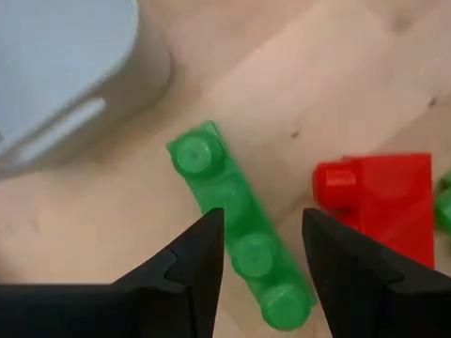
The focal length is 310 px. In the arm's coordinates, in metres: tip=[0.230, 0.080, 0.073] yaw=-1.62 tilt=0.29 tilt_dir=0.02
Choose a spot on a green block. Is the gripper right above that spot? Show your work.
Green block: at (264, 264)
Where the gripper would land: (252, 194)
Gap right in the image ≈ 0.005 m
Gap up in the image ≈ -0.030 m
Image right, in the arm's axes = (cos(yaw), sin(yaw)) = (cos(-1.62), sin(-1.62)) = (-0.049, -0.999)
Image up, in the arm's axes = (-sin(yaw), cos(yaw)) = (0.999, -0.049)
Move = gap right · image right + gap up · image up = 0.005 · (-0.049, -0.999) + (-0.030) · (0.999, -0.049) = (-0.030, -0.004) m
Goal = tip + move = (0.230, 0.080) + (-0.030, -0.004) = (0.200, 0.076) m
Length of the move = √((-0.030)² + (-0.004)²) = 0.030 m
Lined up (within 0.02 m)? 0.030 ≥ 0.02, so no
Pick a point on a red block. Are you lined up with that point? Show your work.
Red block: at (373, 189)
Where the gripper would land: (252, 194)
Gap right in the image ≈ 0.064 m
Gap up in the image ≈ 0.007 m
Image right, in the arm's axes = (cos(yaw), sin(yaw)) = (cos(-1.62), sin(-1.62)) = (-0.049, -0.999)
Image up, in the arm's axes = (-sin(yaw), cos(yaw)) = (0.999, -0.049)
Move = gap right · image right + gap up · image up = 0.064 · (-0.049, -0.999) + 0.007 · (0.999, -0.049) = (0.004, -0.064) m
Goal = tip + move = (0.230, 0.080) + (0.004, -0.064) = (0.234, 0.016) m
Length of the move = √(0.004² + (-0.064)²) = 0.064 m
Lined up (within 0.02 m)? 0.064 ≥ 0.02, so no
